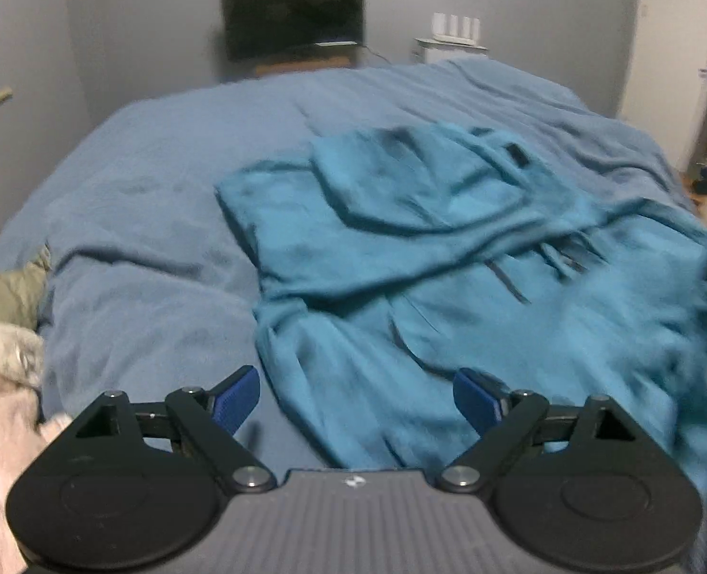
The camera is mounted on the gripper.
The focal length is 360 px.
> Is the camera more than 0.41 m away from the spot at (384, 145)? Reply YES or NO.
YES.
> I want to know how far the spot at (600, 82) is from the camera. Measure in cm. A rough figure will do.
The spot at (600, 82) sits about 202 cm away.
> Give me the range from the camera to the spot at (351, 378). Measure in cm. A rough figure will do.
Around 27 cm.
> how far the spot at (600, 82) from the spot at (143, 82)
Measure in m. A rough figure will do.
Roughly 3.49 m in a straight line.
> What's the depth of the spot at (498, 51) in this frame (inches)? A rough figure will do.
Somewhere near 76 in.
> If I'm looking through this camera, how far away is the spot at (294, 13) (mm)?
Depth: 1603 mm.
